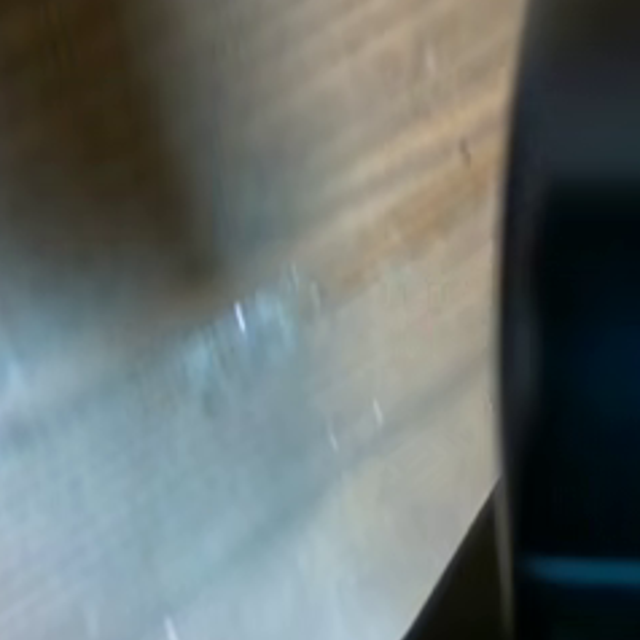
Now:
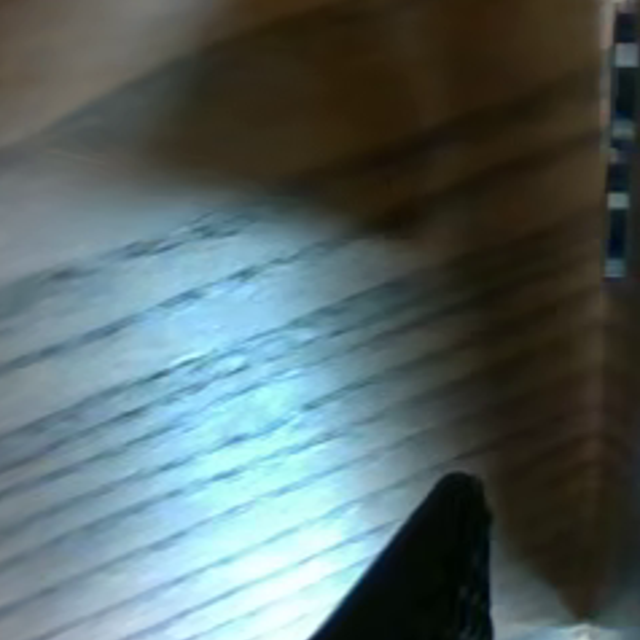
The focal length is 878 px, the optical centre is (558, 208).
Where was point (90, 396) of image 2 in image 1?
out of view
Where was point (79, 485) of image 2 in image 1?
out of view
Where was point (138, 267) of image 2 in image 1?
out of view
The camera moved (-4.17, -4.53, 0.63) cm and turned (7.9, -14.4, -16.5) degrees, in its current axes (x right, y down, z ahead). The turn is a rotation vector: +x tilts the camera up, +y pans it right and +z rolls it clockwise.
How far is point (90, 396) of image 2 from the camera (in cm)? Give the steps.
Match in image 1: out of view, so can't triangulate
Depth by eye ≈ 10.3 cm
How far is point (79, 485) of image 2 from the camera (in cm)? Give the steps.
Match in image 1: out of view, so can't triangulate
Depth by eye ≈ 10.8 cm
